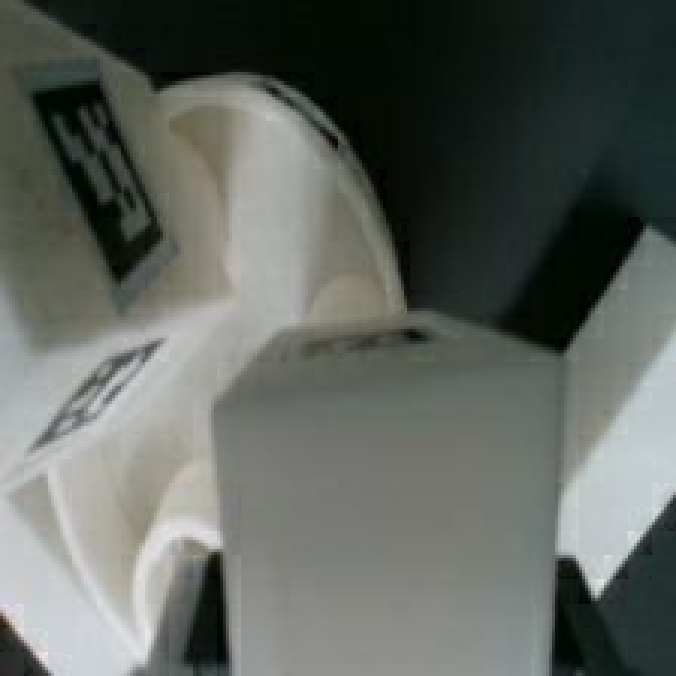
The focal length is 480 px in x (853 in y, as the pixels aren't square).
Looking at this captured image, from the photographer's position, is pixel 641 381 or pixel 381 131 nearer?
pixel 641 381

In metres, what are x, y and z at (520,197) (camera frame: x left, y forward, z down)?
(-0.052, 0.141, -0.022)

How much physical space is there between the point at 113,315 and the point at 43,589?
8.9cm

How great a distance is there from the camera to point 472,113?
5.40 inches

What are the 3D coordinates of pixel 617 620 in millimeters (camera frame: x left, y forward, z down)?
(-95, 165, 56)

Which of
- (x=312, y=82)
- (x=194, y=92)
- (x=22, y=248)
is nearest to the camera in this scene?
(x=22, y=248)

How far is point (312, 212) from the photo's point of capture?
13.3 centimetres

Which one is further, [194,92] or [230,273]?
[230,273]

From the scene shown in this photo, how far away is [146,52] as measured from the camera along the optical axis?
13.8cm

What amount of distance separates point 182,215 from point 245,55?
43 mm

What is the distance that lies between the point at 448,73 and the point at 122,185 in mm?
89

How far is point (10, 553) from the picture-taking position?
0.439ft

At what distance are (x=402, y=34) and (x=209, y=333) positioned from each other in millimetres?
74

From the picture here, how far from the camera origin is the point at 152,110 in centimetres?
10.9

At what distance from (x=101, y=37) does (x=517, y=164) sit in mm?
122

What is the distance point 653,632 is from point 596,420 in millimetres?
74

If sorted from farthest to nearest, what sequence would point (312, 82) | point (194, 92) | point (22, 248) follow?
point (312, 82) > point (194, 92) > point (22, 248)

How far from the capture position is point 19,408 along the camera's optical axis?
0.07 metres

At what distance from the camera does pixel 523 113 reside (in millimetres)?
137

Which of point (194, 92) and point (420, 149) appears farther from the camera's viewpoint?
point (420, 149)

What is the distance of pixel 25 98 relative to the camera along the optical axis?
2.76 inches

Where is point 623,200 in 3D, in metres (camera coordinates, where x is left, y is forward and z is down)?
(-0.082, 0.140, -0.022)

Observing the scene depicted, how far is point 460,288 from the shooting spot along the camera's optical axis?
146 mm
